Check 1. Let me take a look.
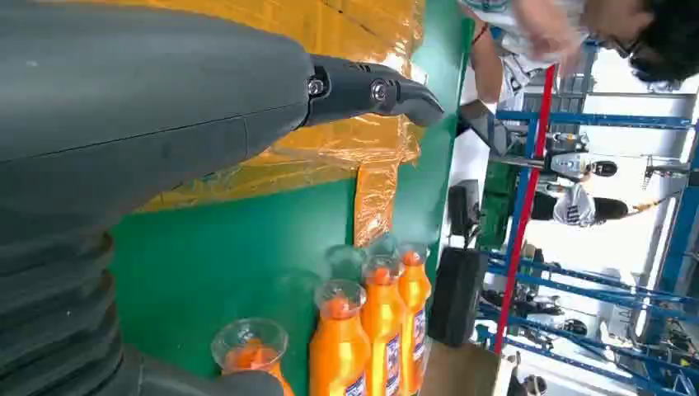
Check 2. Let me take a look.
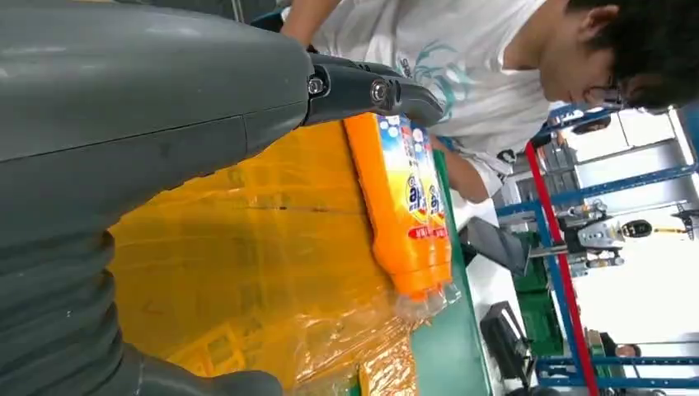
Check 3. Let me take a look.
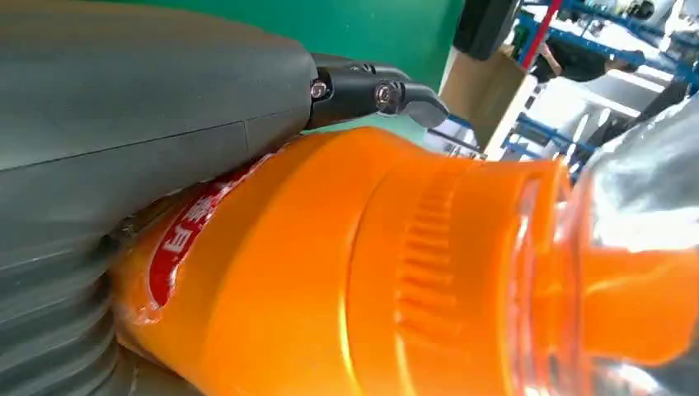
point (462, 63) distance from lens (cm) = 95.5
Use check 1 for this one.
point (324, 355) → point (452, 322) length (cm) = 66.7
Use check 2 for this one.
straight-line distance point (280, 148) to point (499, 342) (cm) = 74.9
